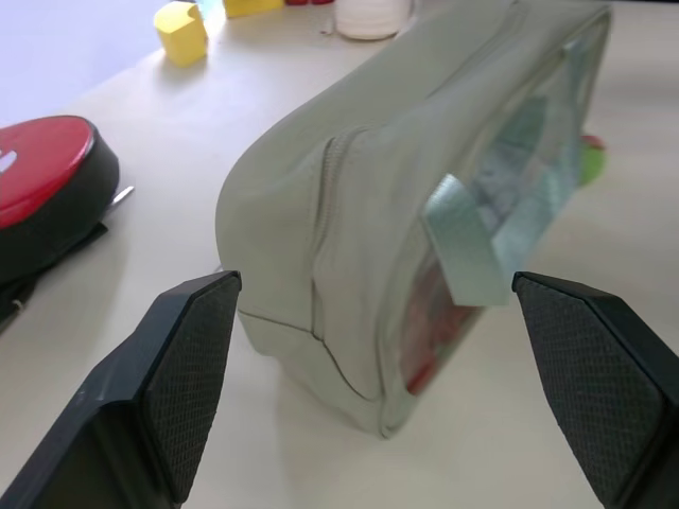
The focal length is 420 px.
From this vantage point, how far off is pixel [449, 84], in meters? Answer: Approximately 0.185 m
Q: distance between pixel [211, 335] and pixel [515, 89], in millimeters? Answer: Approximately 163 mm
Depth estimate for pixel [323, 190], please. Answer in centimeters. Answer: Approximately 15.1 cm
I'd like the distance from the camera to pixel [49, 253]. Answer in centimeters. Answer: Approximately 30.3 cm
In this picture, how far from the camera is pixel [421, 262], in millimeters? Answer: Approximately 151 mm
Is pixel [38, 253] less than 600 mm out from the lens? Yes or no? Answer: Yes
